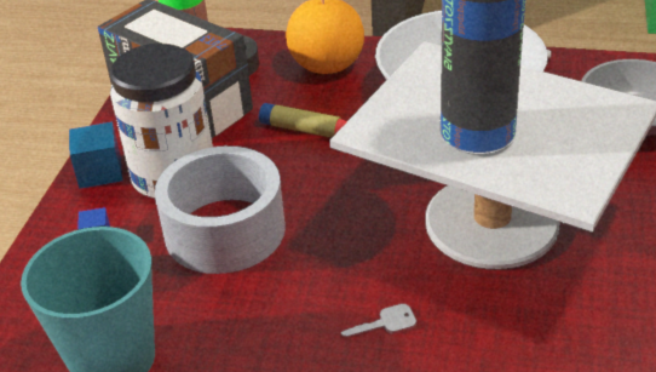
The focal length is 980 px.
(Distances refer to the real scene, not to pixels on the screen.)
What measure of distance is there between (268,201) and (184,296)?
0.092m

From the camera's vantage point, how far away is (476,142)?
2.175 ft

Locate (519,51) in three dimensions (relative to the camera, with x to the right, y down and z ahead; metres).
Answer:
(0.124, -0.087, 0.632)

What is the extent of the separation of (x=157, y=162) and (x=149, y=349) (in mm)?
174

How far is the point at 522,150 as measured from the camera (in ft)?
2.215

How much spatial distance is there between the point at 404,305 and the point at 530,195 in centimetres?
12.8

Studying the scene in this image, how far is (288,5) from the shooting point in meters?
2.374

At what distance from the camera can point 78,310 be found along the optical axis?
683mm

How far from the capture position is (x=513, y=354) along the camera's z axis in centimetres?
66.7

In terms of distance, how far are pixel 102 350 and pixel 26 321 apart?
11.8 cm

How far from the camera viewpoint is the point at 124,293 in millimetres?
685

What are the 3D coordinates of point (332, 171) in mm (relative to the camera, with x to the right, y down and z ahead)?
(4, -12, 830)

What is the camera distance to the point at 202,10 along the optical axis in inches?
37.73

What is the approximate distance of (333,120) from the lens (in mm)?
854
